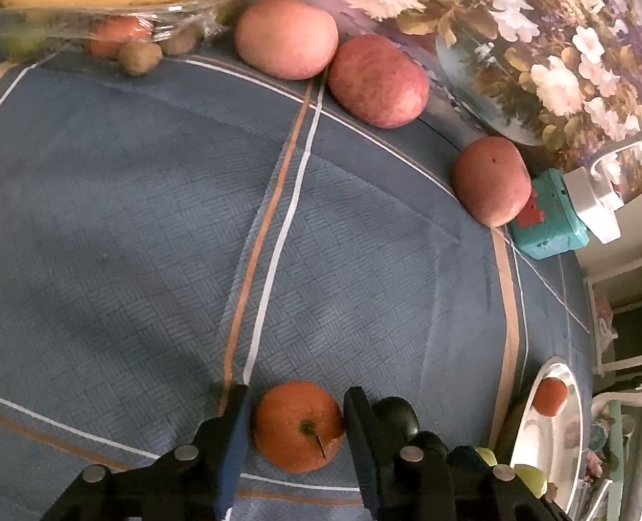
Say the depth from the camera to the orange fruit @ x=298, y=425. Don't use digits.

ninety-nine millimetres

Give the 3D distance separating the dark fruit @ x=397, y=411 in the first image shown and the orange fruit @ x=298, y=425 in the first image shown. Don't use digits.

fifty-five millimetres

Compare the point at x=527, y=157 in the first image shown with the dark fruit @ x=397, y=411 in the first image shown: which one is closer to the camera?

the dark fruit @ x=397, y=411 in the first image shown

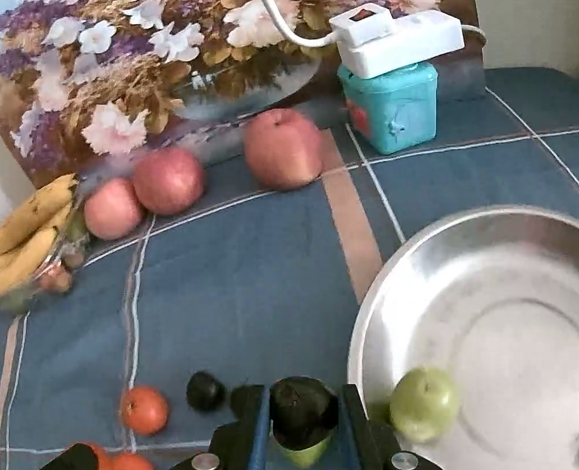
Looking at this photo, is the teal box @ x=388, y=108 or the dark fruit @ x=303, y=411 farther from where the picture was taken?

the teal box

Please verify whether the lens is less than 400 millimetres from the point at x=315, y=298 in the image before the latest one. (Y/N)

Y

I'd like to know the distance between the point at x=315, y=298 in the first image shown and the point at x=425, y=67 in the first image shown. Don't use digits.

two hundred thirty-seven millimetres

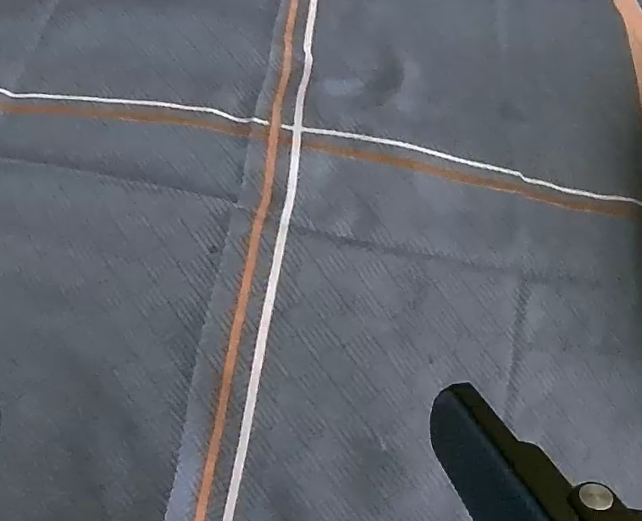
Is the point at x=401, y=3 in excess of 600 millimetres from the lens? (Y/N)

N

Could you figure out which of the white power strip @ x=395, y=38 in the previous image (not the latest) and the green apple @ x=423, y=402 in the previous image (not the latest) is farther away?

the white power strip

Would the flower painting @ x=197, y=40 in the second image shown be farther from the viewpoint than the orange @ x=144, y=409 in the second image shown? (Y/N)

Y

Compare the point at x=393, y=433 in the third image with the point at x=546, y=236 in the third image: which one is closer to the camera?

the point at x=393, y=433 in the third image

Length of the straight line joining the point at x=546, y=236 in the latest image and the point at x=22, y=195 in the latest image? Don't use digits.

two hundred twenty-two millimetres

